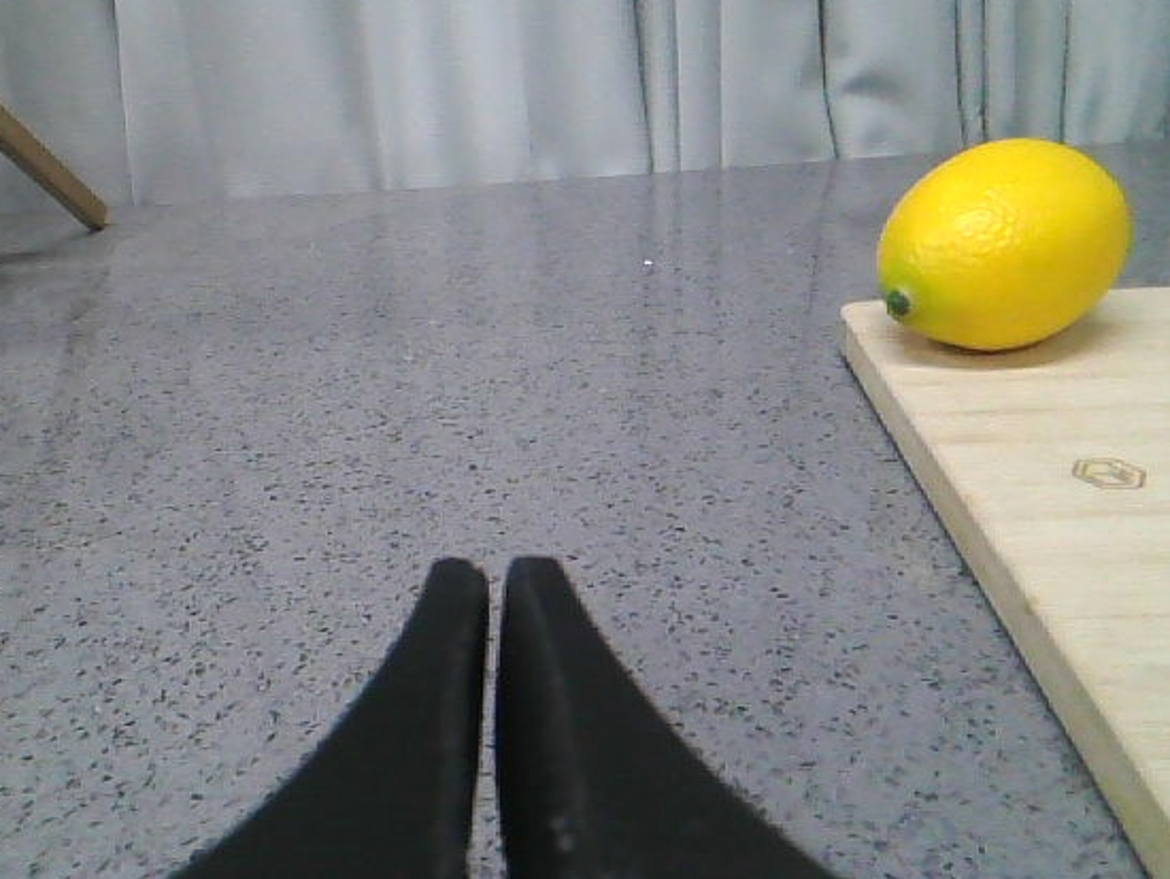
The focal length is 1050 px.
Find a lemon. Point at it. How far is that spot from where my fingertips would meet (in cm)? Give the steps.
Where the fingertips would meet: pixel (493, 632), depth ≈ 11.6 cm
Lemon: pixel (1000, 241), depth ≈ 32.3 cm
Ahead = object depth − fingertip depth = 32.3 − 11.6 = 20.7 cm
Right of the fingertips ≈ 15.4 cm
Down from the fingertips ≈ -6.1 cm
Straight-line distance = √(ahead² + right² + down²) = √(20.7² + 15.4² + (-6.1)²) = 26.5 cm
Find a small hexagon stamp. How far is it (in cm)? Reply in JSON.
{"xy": [1105, 475], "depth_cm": 27.7}
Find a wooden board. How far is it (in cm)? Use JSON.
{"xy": [1068, 571], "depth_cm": 24.1}
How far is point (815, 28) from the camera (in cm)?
69.7
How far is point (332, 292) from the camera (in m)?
0.546
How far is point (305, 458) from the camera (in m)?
0.372
